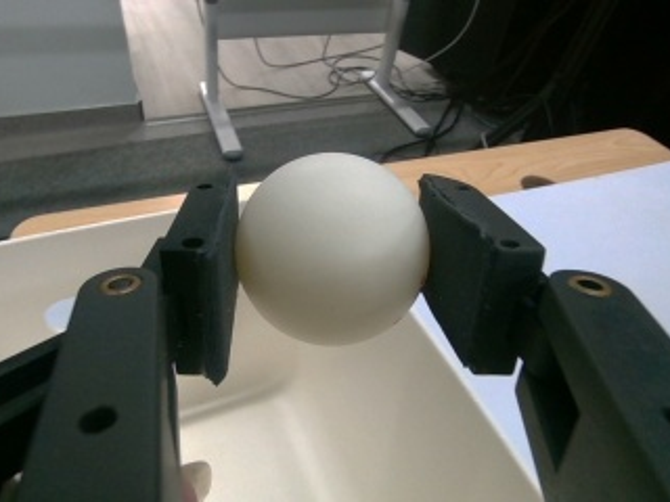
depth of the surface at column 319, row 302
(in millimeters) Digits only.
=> 98
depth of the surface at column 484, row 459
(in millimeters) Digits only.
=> 147
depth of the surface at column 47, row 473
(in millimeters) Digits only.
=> 44
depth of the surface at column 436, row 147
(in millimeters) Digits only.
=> 1838
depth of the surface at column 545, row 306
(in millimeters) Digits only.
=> 79
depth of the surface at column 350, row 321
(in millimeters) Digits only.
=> 101
